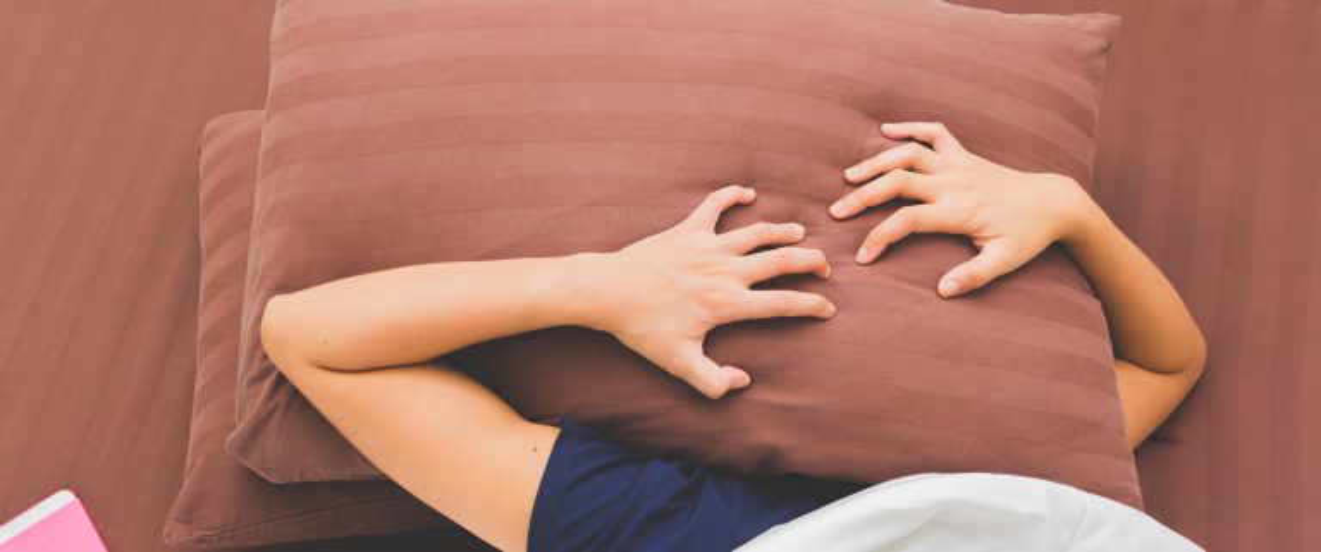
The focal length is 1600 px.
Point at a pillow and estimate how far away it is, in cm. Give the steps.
Position in the image: (207, 463)
Edge pixels: (207, 126), (282, 539)
Size in pixels = √((282 - 207)² + (539 - 126)²) = 420 px
True size ≈ 35.0 cm
Distance from the camera = focal length × true size / size in pixels = 1600 × 35.0 / 420 = 133.3 cm
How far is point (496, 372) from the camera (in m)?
1.22
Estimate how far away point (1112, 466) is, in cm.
119.3
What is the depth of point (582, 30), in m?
1.23
